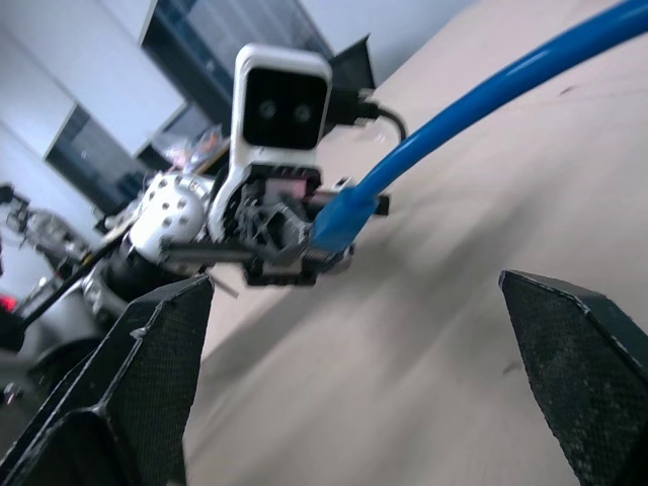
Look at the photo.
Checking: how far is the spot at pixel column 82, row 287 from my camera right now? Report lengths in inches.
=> 12.0in
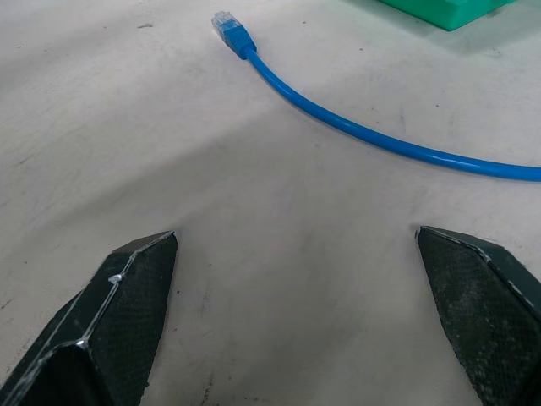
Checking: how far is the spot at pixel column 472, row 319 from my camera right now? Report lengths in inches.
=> 2.8in
